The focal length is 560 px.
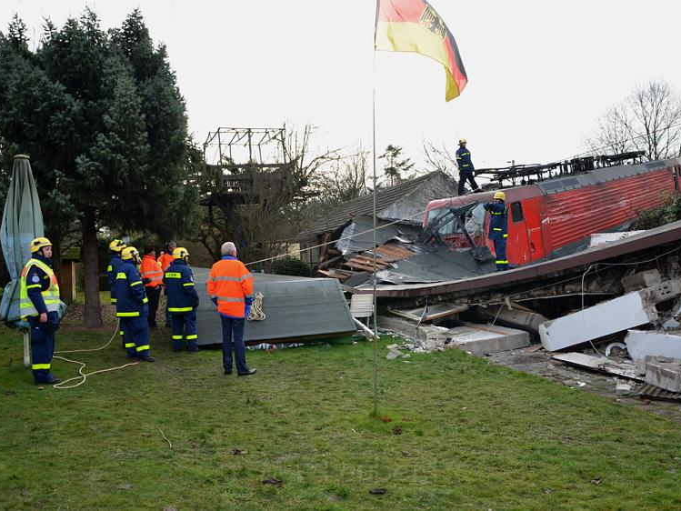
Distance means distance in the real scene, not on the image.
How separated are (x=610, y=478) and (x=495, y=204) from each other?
29.6 feet

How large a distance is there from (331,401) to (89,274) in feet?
26.0

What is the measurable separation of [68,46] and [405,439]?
1086 cm

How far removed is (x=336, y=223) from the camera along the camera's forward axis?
915 inches

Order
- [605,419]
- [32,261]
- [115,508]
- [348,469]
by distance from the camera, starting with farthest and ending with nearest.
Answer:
1. [32,261]
2. [605,419]
3. [348,469]
4. [115,508]

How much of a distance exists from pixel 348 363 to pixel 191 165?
708cm

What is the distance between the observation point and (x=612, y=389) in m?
7.01

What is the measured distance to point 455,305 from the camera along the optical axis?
11400 mm

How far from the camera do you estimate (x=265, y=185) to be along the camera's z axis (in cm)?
2435

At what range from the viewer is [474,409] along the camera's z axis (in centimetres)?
632

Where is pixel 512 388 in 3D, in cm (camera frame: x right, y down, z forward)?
(220, 170, 715)

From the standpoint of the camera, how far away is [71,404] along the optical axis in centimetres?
649

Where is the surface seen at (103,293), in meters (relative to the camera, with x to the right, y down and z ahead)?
(-10.07, 1.60, 24.12)

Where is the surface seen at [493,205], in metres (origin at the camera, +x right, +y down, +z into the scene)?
(3.48, -1.13, 12.75)

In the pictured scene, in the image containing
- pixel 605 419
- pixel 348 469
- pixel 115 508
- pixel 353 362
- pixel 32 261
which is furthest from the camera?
pixel 353 362

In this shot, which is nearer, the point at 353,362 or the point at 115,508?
the point at 115,508

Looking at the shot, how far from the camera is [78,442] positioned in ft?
16.9

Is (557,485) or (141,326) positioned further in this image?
(141,326)

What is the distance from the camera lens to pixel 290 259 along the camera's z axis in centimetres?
2248

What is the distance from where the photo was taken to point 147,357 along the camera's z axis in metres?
9.19

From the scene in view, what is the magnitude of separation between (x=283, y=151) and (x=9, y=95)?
16.5m

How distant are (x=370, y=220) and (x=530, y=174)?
746cm

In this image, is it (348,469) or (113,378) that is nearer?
(348,469)
